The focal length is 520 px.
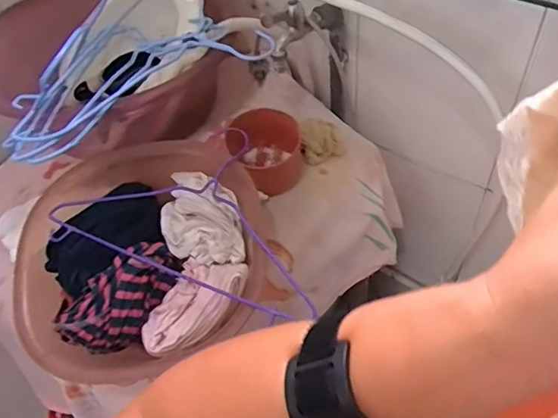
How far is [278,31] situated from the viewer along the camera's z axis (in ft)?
2.27

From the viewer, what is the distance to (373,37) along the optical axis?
2.533 feet

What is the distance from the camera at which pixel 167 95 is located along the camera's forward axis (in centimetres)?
69.7

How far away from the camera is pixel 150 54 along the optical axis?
2.190 ft

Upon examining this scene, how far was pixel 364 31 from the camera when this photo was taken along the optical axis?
76.7cm

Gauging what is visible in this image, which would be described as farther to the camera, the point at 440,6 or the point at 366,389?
the point at 440,6

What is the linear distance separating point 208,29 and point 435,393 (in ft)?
1.98

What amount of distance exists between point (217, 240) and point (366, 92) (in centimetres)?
38.7

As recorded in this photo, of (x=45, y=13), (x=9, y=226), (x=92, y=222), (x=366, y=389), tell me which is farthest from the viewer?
(x=45, y=13)

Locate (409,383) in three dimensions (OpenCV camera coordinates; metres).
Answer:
(0.053, 0.072, 0.210)

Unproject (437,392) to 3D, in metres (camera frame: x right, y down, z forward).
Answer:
(0.064, 0.074, 0.207)

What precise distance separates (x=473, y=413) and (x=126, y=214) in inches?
21.13

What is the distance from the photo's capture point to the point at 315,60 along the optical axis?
2.857ft

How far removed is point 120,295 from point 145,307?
0.04 m

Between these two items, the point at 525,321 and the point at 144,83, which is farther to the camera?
the point at 144,83

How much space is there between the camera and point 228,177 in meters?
0.65

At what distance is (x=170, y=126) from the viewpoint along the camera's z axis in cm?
76.3

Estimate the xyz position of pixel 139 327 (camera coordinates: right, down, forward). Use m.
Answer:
(-0.158, 0.134, 0.597)

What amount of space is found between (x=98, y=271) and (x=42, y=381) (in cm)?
58.4

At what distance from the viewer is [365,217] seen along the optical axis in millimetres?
754

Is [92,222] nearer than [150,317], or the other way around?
[150,317]

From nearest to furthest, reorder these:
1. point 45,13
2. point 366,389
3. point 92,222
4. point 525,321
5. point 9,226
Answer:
point 525,321 → point 366,389 → point 92,222 → point 9,226 → point 45,13

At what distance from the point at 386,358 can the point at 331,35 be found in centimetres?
63.0
